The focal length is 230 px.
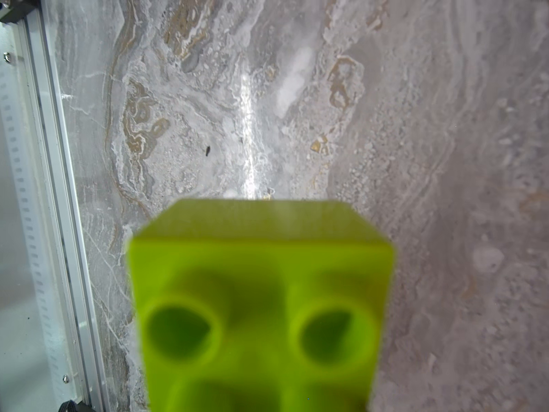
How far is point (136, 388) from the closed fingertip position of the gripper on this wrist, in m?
0.225

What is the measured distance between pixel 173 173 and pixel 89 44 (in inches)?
5.14

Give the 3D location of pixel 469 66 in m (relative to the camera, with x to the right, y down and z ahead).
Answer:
(0.077, -0.052, 0.097)

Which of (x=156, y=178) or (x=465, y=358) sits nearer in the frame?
(x=465, y=358)

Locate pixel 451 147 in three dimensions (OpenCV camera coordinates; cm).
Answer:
(7.4, -2.3, 10.3)

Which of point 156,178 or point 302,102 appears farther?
point 156,178

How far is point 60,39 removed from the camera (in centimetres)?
19.0

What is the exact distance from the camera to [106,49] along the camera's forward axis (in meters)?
0.170

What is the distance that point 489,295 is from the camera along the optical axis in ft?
0.351

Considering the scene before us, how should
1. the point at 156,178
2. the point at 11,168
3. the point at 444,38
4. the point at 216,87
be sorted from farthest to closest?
the point at 11,168
the point at 156,178
the point at 216,87
the point at 444,38

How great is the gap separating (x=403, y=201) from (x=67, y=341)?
39.0cm

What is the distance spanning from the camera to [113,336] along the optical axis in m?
0.230

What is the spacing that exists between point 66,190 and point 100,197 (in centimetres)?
6.0

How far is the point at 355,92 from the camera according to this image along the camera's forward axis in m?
0.113

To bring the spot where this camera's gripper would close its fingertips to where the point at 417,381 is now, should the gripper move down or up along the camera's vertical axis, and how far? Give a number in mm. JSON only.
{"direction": "down", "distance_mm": 34}

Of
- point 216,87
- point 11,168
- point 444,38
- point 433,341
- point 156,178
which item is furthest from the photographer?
point 11,168

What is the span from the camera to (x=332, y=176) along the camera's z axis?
0.403ft

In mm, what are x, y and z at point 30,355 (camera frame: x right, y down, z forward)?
(-368, 210, 322)

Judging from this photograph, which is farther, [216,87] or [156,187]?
[156,187]

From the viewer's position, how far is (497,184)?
100mm

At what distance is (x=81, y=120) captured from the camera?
196 millimetres

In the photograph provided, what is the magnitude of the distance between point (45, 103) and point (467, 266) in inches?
14.00

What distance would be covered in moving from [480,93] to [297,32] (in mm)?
84

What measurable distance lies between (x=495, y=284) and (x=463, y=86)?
0.078 m

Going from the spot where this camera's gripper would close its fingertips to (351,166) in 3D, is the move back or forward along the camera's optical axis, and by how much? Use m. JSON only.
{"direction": "forward", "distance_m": 0.023}

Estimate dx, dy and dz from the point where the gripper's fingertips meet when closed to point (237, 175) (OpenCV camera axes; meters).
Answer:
(-0.016, -0.067, 0.048)

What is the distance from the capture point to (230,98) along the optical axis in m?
0.137
